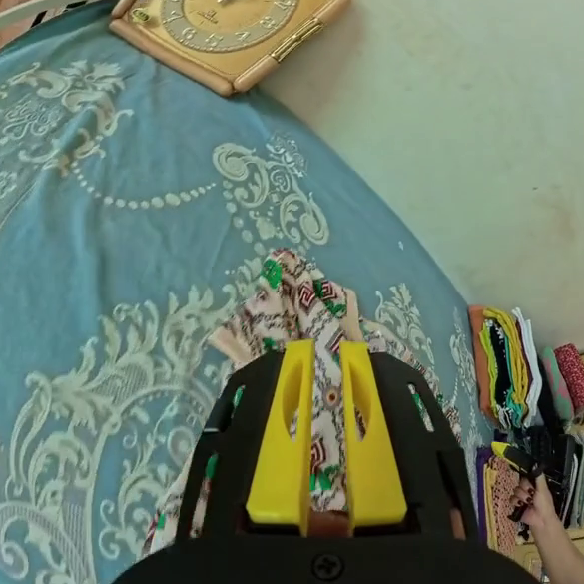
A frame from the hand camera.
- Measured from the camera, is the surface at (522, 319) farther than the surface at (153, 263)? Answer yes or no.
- Yes.
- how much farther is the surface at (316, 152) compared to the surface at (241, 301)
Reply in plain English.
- The depth of the surface at (316, 152) exceeds that of the surface at (241, 301) by 28.3 centimeters.
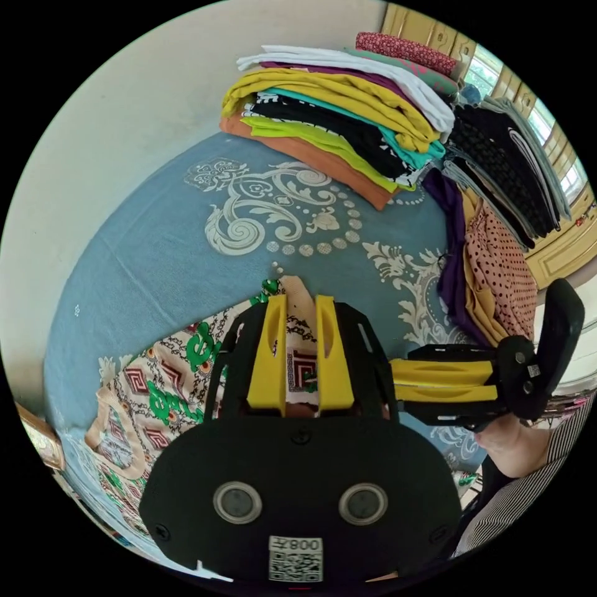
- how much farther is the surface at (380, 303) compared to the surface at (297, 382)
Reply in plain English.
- The depth of the surface at (380, 303) exceeds that of the surface at (297, 382) by 3.5 centimeters.
